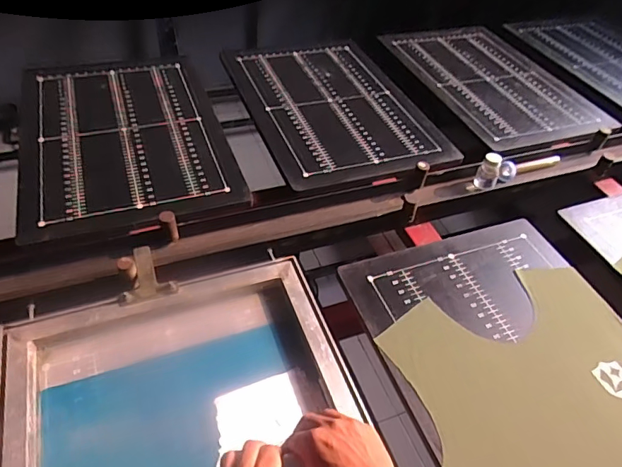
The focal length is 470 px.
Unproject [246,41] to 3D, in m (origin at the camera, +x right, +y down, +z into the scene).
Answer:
(-0.324, -0.962, 2.353)

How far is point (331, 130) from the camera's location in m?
1.03

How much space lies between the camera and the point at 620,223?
89.0 cm

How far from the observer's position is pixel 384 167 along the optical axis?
0.95 metres

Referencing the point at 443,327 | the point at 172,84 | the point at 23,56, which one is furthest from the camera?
the point at 23,56

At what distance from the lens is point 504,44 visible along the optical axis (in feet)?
4.53

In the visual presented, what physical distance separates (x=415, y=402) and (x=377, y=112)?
0.69m

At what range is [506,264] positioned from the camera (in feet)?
2.63

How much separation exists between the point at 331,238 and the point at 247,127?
0.37 metres

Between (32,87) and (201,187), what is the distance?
1.636ft

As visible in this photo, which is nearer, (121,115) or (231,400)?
(231,400)

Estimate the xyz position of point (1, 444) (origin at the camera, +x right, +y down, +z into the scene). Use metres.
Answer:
(-0.349, 0.238, 0.530)

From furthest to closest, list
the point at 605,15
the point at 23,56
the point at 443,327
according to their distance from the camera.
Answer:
the point at 23,56, the point at 605,15, the point at 443,327

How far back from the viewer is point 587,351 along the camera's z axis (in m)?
0.70

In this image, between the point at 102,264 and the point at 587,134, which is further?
the point at 587,134

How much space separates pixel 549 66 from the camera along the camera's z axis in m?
1.31

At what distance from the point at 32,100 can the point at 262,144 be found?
0.51 m

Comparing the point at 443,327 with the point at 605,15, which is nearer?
the point at 443,327

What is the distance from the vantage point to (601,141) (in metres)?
1.01

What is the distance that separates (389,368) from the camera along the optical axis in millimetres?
661

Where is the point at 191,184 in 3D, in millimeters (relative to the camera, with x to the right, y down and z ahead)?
(-222, -92, 876)

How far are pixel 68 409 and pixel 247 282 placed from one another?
0.28 m

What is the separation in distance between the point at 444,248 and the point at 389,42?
2.628 feet
